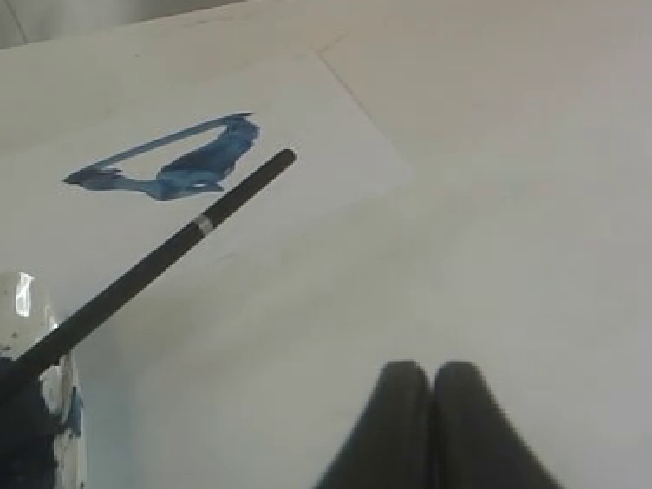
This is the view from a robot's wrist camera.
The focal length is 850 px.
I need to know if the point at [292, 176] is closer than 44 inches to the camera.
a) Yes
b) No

a)

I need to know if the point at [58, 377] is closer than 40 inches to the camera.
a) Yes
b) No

a)

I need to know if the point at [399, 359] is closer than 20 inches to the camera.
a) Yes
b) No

a)

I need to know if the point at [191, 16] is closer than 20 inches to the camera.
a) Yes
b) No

b)

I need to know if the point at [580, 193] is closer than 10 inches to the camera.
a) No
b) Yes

a)

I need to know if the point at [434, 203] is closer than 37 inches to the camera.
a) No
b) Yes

b)

